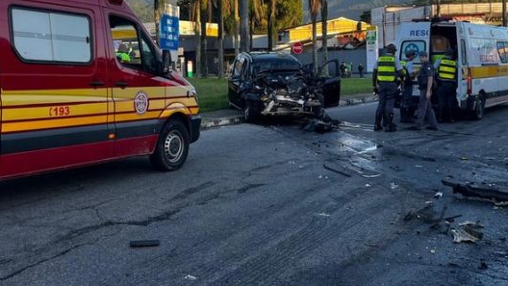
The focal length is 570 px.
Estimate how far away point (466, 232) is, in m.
5.297
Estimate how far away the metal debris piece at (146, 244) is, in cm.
501.0
